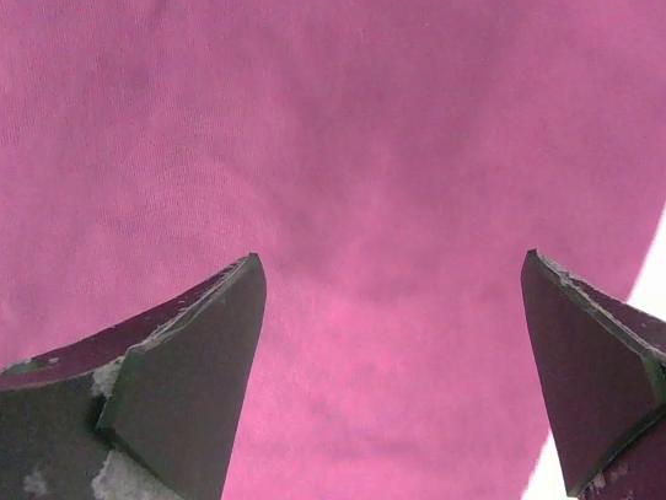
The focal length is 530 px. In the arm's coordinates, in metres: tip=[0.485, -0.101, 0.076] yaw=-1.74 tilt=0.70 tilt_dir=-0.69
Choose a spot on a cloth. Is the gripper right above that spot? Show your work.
Cloth: pixel (380, 95)
Where the gripper would land: (329, 206)
Gap right in the image ≈ 0.021 m
Gap up in the image ≈ 0.041 m
Image right, in the arm's axes = (cos(yaw), sin(yaw)) = (cos(-1.74), sin(-1.74)) = (-0.168, -0.986)
Image up, in the arm's axes = (-sin(yaw), cos(yaw)) = (0.986, -0.168)
Move = gap right × image right + gap up × image up = 0.021 × (-0.168, -0.986) + 0.041 × (0.986, -0.168) = (0.037, -0.028) m
Goal = tip + move = (0.485, -0.101) + (0.037, -0.028) = (0.522, -0.129) m
Distance to move = √(0.037² + (-0.028)²) = 0.046 m
Lined up (within 0.02 m)? 0.046 ≥ 0.02, so no
